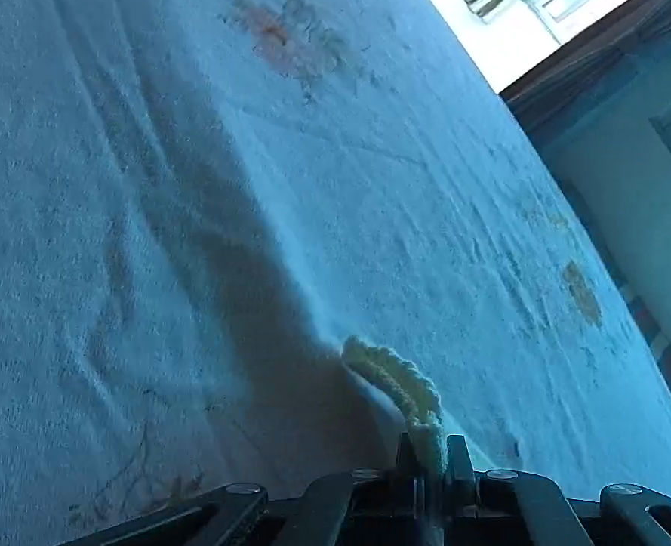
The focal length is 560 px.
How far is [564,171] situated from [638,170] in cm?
25.6

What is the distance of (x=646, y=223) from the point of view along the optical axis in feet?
5.47

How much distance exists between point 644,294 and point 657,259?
129 millimetres

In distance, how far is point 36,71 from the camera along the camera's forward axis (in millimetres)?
145

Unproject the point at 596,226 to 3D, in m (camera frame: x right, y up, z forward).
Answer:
(0.859, 0.163, 1.729)

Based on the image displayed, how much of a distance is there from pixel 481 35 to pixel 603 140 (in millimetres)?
1884

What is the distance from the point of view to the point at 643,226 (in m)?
1.68

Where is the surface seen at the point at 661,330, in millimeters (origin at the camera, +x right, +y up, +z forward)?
(1084, -184, 1657)

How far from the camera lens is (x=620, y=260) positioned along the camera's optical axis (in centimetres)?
172.6

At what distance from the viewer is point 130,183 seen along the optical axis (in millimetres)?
155

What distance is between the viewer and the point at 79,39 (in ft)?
0.54

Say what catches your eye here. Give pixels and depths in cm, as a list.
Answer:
- sheet [92, 207]: 14.1 cm

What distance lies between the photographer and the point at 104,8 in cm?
18.0

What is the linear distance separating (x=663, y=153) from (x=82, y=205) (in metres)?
1.90

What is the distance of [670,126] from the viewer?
5.288 feet
